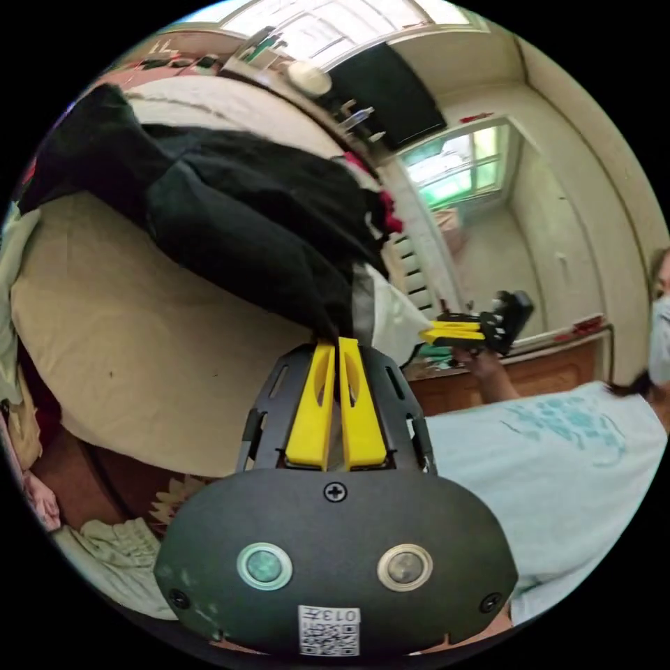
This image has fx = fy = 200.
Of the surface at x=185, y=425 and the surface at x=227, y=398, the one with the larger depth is the surface at x=227, y=398.
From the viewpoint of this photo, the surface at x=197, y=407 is 13.9 cm away.
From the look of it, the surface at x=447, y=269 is 111.9 cm from the camera.
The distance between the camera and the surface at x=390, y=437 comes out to 6.7 cm.
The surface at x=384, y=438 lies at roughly 6.8 cm from the camera.
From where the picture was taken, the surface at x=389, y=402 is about 8.1 cm away.
